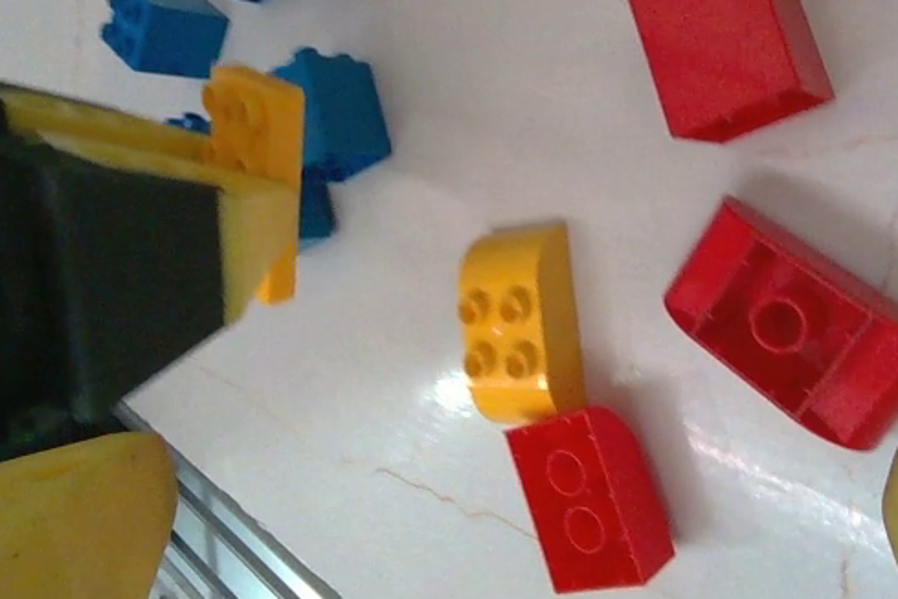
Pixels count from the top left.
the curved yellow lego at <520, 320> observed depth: 21.2 cm
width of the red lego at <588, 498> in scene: 3.7 cm
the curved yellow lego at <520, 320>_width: 3.6 cm
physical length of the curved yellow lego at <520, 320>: 6.0 cm
